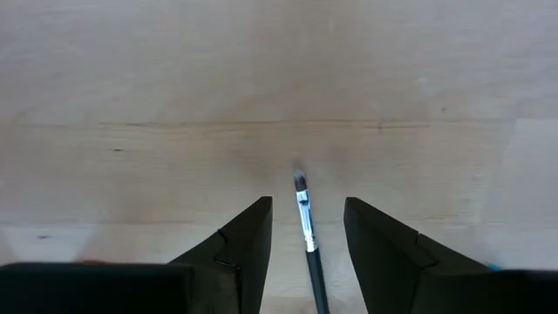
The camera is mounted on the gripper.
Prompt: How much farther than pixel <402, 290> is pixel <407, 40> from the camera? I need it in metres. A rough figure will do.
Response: 0.03 metres.

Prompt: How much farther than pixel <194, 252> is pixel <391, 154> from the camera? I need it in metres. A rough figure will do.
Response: 0.05 metres.

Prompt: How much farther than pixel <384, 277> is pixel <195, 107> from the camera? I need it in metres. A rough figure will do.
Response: 0.03 metres.

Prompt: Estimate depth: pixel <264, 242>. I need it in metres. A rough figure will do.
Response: 0.09 metres.

